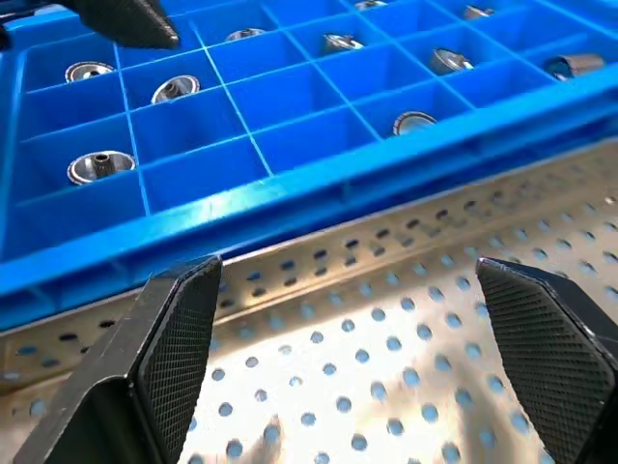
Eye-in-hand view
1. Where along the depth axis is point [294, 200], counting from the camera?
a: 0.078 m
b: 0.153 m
b: 0.153 m
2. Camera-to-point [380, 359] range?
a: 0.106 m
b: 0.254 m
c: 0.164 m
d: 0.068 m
c: 0.164 m
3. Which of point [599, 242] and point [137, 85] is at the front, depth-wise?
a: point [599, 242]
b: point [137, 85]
a: point [599, 242]
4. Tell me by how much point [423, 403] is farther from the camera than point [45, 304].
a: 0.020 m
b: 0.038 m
a: 0.020 m
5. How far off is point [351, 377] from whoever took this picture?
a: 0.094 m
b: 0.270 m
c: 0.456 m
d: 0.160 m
d: 0.160 m
